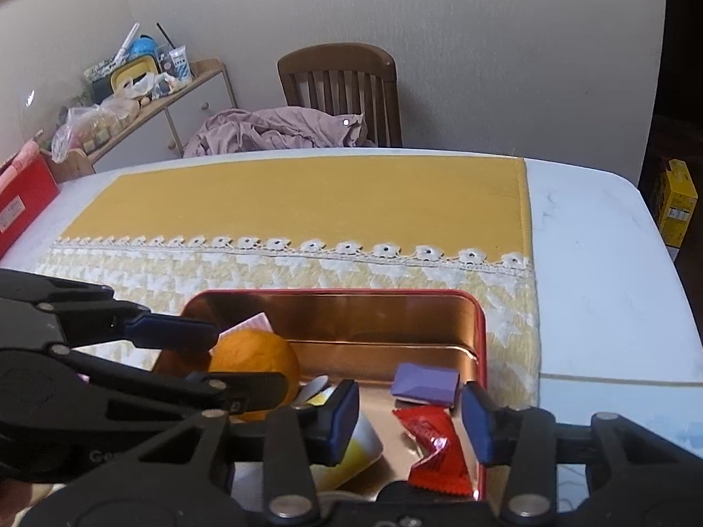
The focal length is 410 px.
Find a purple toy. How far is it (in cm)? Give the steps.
Position in the image: (415, 384)
Opposite edges: (422, 404), (428, 366)
Apparent size = √((428 - 422)² + (404 - 366)²) = 38 px
Real size ≈ 2.2 cm
Depth = focal length · real size / apparent size = 410 · 2.2 / 38 = 23.7 cm
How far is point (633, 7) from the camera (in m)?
0.72
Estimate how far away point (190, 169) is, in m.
0.52
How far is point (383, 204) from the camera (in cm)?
38.7
